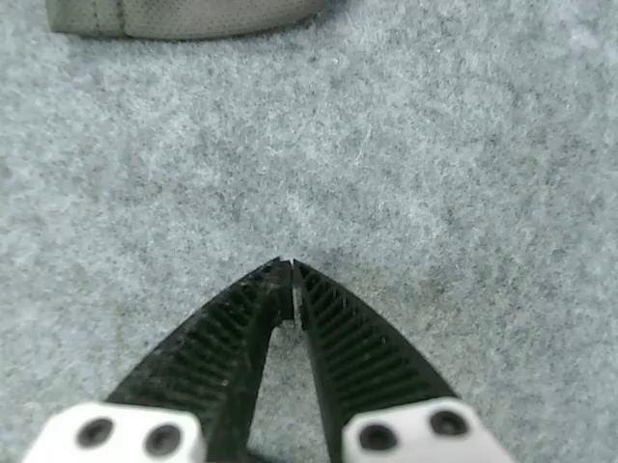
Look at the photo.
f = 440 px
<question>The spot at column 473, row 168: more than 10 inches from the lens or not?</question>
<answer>No</answer>
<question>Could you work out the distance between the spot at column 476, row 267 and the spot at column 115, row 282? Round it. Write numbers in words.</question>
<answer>Four inches</answer>
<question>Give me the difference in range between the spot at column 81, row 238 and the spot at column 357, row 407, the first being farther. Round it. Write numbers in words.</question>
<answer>Two inches</answer>
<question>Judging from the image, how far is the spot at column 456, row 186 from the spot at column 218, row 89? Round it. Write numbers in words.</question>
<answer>Three inches</answer>
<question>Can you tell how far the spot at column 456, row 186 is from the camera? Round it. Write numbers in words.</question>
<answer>Six inches</answer>
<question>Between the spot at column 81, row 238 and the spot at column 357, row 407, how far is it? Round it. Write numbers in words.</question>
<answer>Four inches</answer>
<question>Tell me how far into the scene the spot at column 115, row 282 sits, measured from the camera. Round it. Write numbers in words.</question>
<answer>Five inches</answer>
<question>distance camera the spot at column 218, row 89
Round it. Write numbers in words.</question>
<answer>Five inches</answer>
